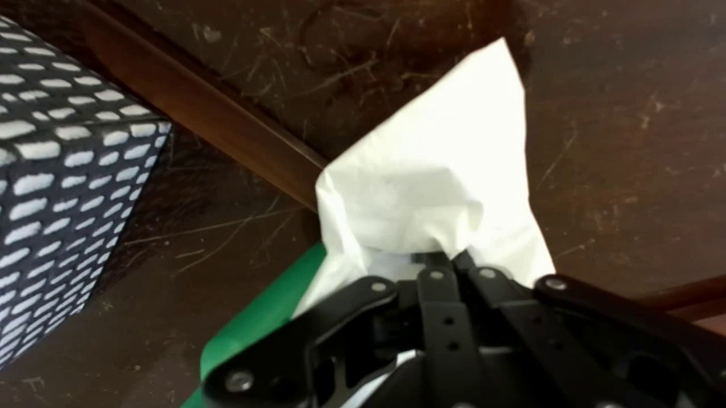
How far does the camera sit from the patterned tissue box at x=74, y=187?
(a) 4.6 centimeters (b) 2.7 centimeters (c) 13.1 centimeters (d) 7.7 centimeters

c

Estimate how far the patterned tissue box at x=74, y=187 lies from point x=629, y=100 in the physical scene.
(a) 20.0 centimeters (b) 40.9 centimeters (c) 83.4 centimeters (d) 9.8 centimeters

a

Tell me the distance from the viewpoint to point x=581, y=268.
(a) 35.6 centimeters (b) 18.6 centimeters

b

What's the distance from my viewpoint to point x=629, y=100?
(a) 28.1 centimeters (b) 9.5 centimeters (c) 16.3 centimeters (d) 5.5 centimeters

c

